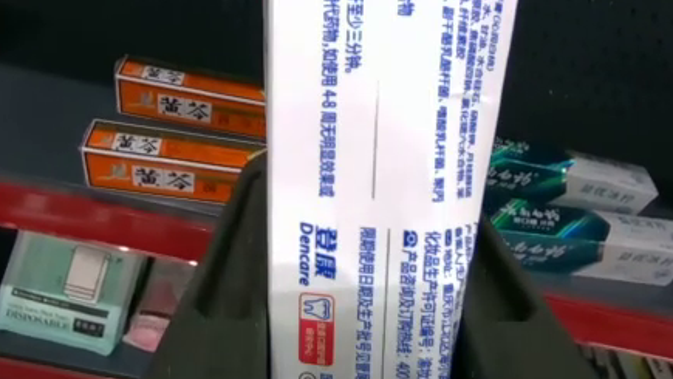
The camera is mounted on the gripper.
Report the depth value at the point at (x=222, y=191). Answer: ~41.1 cm
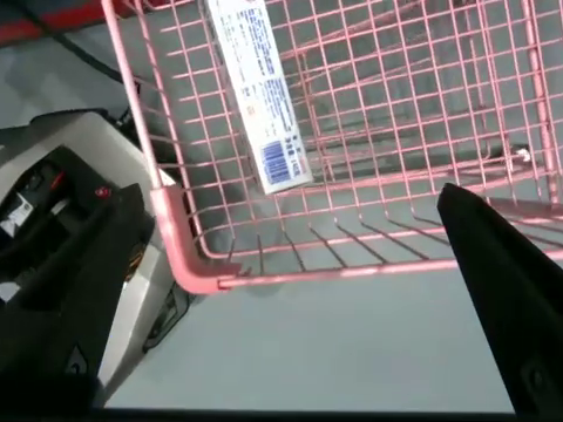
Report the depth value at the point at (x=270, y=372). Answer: ~104.9 cm
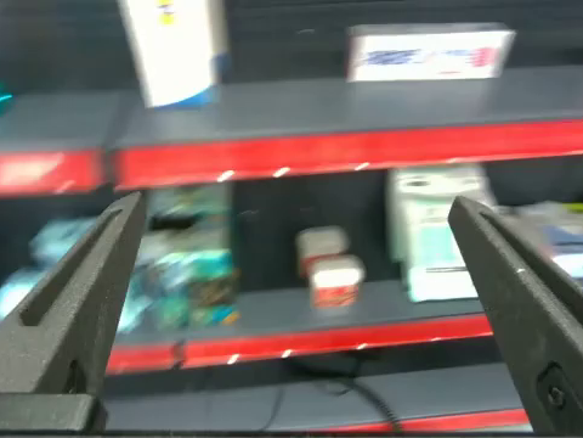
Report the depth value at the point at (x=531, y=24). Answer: ~70.8 cm
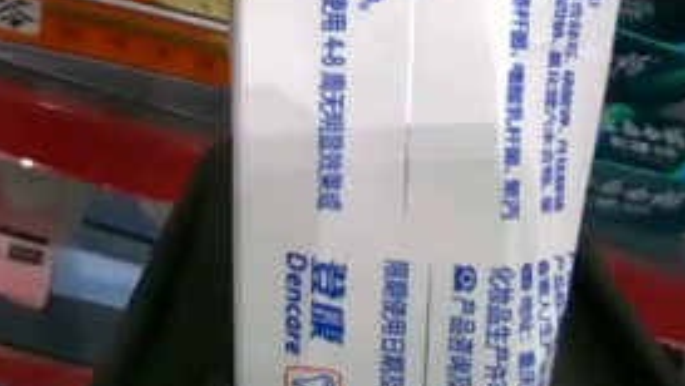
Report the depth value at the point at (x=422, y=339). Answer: ~7.3 cm
